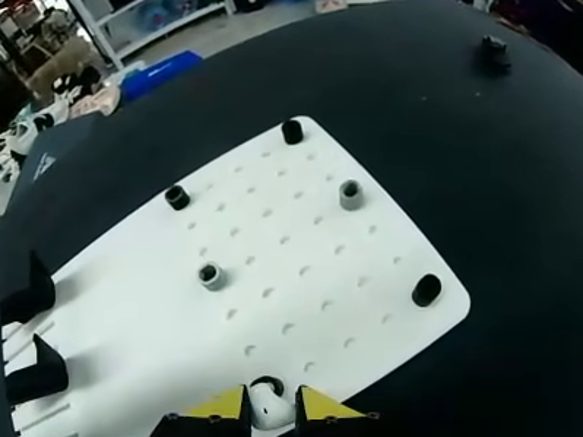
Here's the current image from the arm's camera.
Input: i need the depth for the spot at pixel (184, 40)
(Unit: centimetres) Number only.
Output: 234.8
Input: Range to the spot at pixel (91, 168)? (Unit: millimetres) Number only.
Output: 246
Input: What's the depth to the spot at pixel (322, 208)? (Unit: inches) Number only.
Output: 6.4
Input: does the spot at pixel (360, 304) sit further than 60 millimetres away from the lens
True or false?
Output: True
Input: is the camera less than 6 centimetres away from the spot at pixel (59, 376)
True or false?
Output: False
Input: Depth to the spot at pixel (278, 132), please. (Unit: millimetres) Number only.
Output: 199
